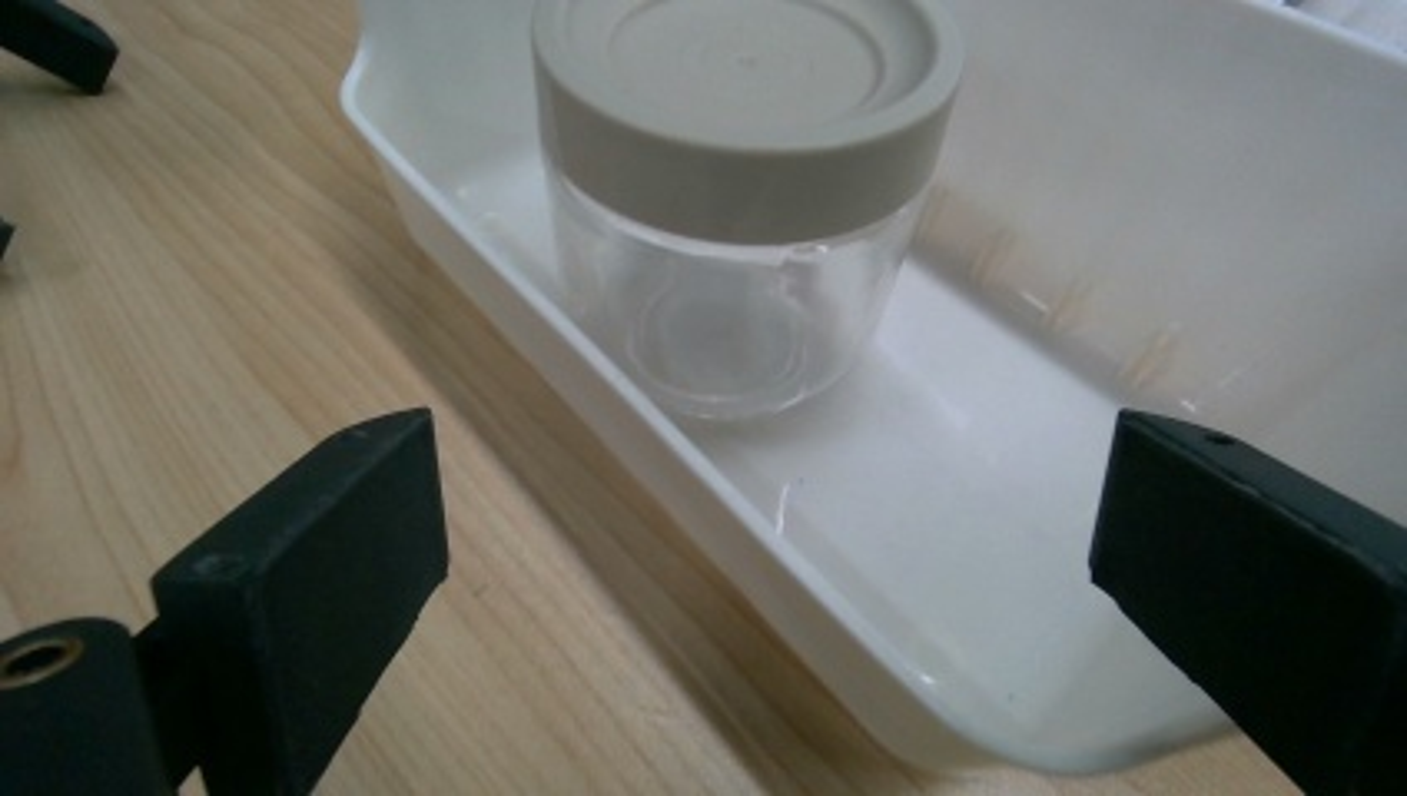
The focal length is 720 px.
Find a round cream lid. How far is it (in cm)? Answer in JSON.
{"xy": [725, 154], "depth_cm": 10.9}
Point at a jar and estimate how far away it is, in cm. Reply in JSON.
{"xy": [808, 170], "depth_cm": 11.2}
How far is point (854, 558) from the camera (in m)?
0.166
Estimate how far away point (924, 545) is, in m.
0.169
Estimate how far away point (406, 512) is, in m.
0.082
